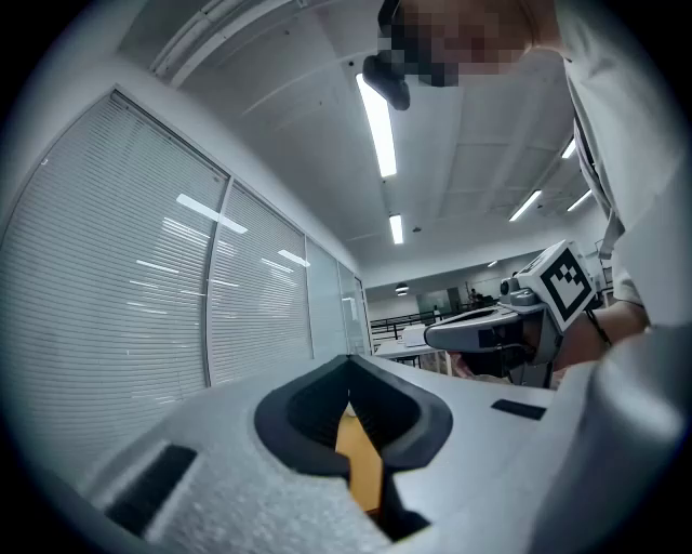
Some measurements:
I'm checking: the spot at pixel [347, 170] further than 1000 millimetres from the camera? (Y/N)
Y.
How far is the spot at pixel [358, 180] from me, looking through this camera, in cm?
260.9 centimetres.
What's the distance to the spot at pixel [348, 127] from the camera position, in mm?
1694 millimetres.
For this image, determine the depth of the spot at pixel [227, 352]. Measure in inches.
31.3 inches.
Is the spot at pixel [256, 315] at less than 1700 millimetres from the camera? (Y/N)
Y.
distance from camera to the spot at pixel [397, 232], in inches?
118.4 inches.
